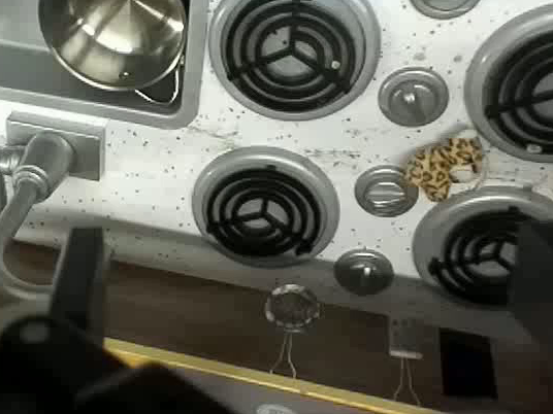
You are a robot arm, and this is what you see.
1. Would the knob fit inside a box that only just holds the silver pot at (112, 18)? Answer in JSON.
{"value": "yes"}
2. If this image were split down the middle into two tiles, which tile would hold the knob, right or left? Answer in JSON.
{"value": "right"}
